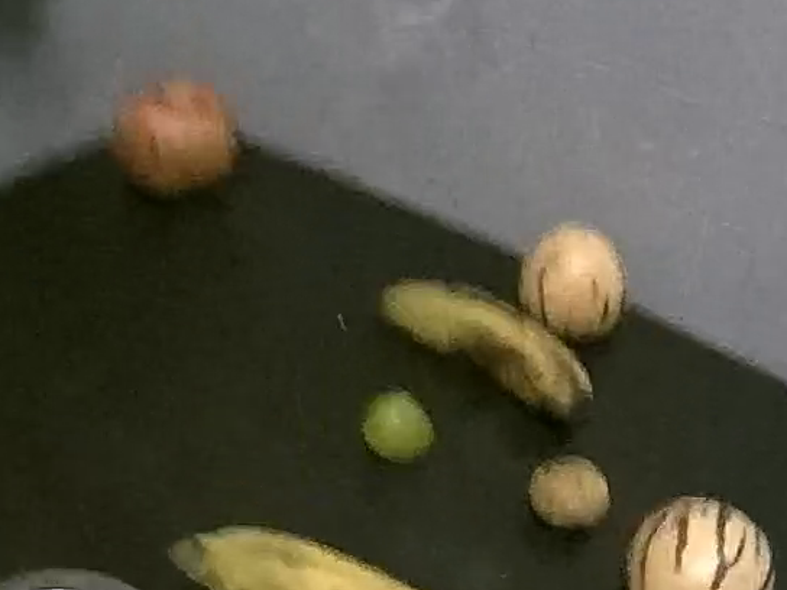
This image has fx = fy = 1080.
Query: Supposing the image were spun a quarter turn four times, would the apple lie to the right or left of the striped melon?
Result: Left
Query: Would sliding the apple rightward in the image start closing the horizontal gap to the striped melon?
Result: Yes
Query: Reading the photo row by row from the bottom, which of the striped melon or the apple would you reach first?
Result: The striped melon
Query: If the gripper always grabs whichever remaining object is closest to the camera, would it grab the striped melon later than the apple?
Result: No
